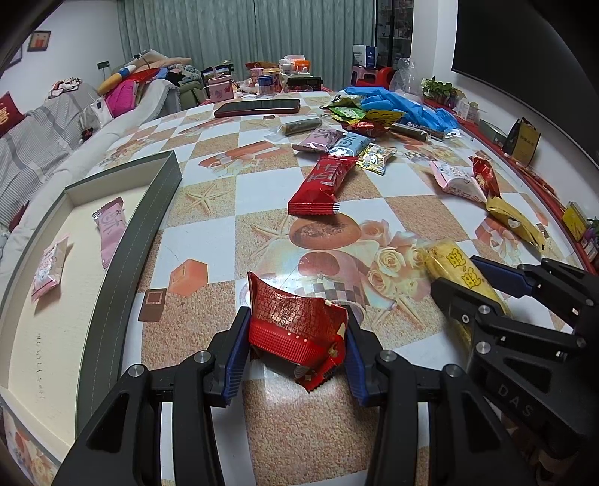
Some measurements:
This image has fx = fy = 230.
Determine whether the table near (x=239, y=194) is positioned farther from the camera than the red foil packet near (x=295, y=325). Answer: Yes.
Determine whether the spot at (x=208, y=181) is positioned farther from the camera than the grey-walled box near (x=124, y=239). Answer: Yes.
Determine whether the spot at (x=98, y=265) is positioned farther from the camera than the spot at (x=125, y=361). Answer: Yes.
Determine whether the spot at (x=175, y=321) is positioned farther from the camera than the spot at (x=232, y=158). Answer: No.
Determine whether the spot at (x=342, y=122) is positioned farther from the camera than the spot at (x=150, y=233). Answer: Yes.
